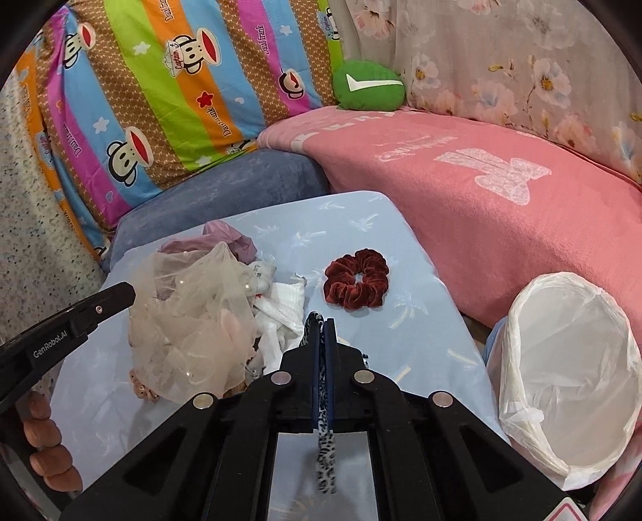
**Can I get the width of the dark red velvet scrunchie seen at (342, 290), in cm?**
7.0 centimeters

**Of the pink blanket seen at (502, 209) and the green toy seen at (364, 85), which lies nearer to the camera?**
The pink blanket

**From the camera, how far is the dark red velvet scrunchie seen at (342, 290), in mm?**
259 millimeters

